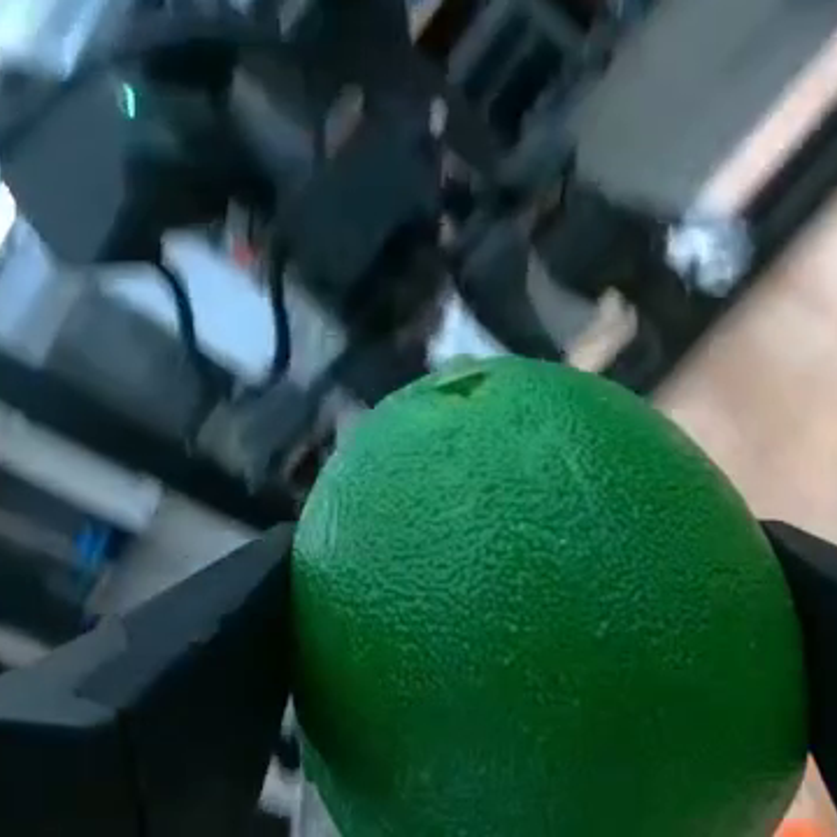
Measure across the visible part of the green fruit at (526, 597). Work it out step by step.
Actual size ≈ 5.7 cm
Edges: (294, 597), (787, 597)
Size in pixels = 787 - 294 = 493 px
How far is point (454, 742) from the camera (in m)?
0.077
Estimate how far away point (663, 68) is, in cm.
333.5
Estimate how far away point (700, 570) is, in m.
0.080
